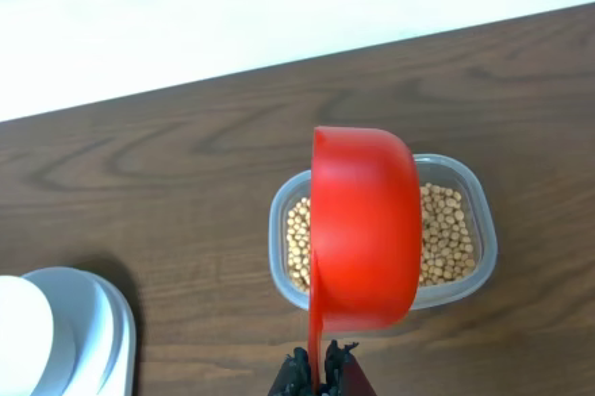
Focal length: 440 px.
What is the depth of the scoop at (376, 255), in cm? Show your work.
Physical span ≈ 2.5 cm
Edge pixels: (311, 255), (419, 256)
Span in pixels = sqrt((419 - 311)^2 + (256 - 255)^2) = 108 px
Depth = focal length * physical span / span in pixels = 440 * 2.5 / 108 = 10.2 cm
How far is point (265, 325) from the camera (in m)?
0.37
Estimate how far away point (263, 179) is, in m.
0.44
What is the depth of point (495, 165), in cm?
41.1
